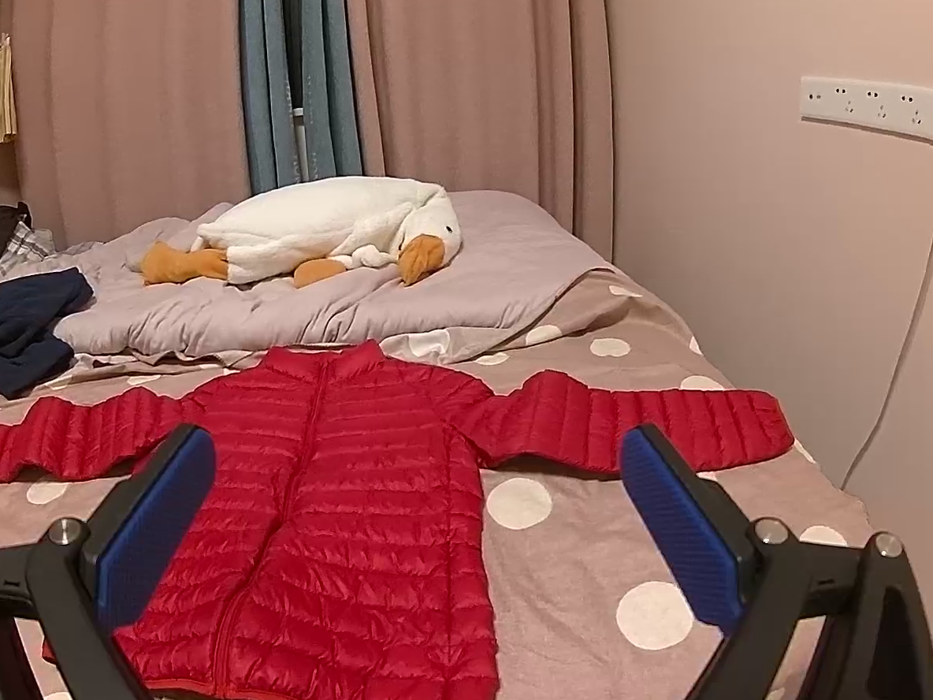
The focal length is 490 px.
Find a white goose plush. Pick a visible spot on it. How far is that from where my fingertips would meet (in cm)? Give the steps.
Where the fingertips would meet: pixel (427, 425), depth ≈ 12.9 cm
White goose plush: pixel (314, 232), depth ≈ 96.9 cm
Forward = object depth − fingertip depth = 96.9 − 12.9 = 84.0 cm
Right of the fingertips ≈ -22.4 cm
Down from the fingertips ≈ -15.8 cm
Total distance = √(forward² + right² + down²) = √(84.0² + (-22.4)² + (-15.8)²) = 88.4 cm
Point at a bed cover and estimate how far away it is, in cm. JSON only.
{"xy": [603, 648], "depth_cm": 28.7}
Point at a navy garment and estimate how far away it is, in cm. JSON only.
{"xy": [8, 345], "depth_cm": 71.6}
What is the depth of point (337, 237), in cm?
97.7
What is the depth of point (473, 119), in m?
1.526
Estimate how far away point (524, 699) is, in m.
0.256
